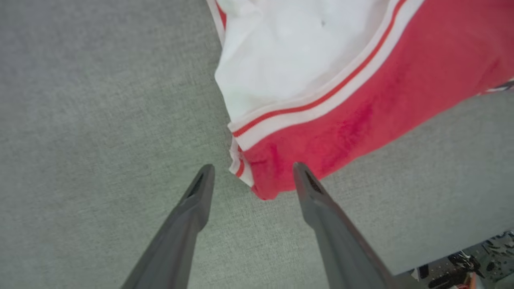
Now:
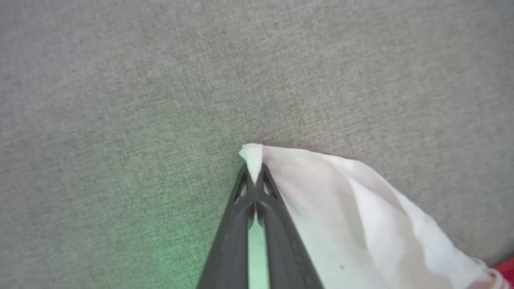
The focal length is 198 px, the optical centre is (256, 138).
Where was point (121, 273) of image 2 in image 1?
out of view
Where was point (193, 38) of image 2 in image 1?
out of view
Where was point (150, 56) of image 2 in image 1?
out of view
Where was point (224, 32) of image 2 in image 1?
out of view
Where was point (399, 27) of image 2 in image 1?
out of view
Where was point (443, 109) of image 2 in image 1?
out of view
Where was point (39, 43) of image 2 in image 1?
out of view
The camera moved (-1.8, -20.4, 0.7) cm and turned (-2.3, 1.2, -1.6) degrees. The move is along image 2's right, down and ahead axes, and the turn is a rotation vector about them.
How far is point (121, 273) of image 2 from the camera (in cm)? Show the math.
Match in image 1: out of view, so can't triangulate
Depth ≈ 9.7 cm
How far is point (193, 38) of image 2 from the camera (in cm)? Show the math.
Match in image 1: out of view, so can't triangulate
Depth ≈ 9.3 cm
